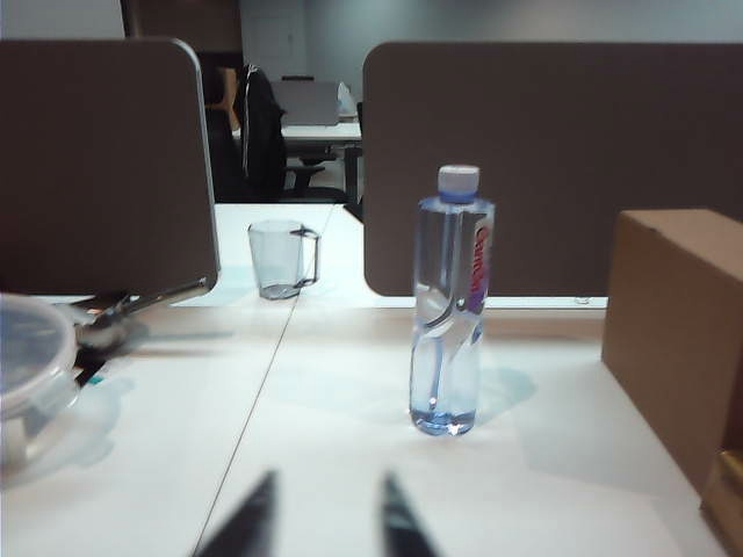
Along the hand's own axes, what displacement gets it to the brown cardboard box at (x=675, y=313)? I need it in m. right 0.249; down 0.157; forward 0.307
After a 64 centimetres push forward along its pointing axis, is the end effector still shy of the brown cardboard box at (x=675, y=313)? no
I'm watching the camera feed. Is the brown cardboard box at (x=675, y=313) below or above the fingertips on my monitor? above
